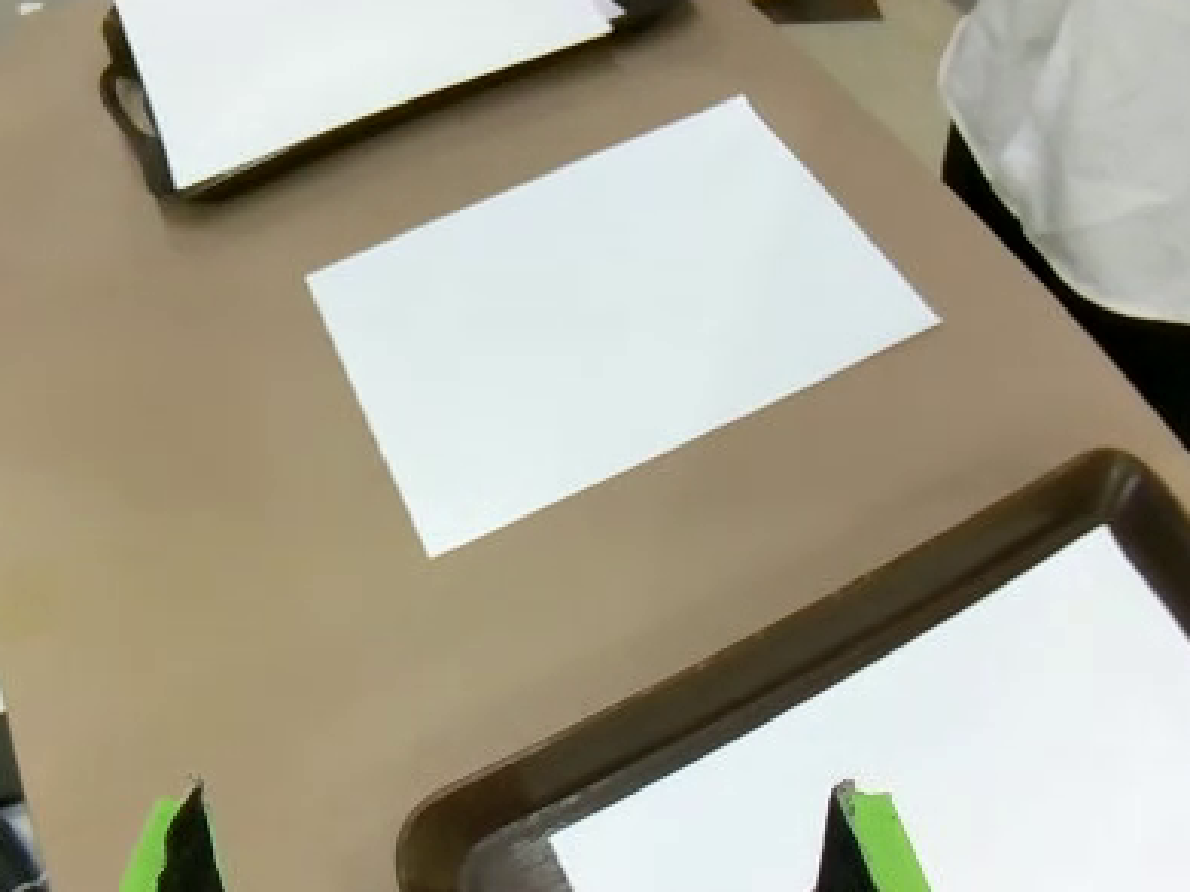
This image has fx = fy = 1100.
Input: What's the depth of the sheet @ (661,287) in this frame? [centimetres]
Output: around 59.2 centimetres
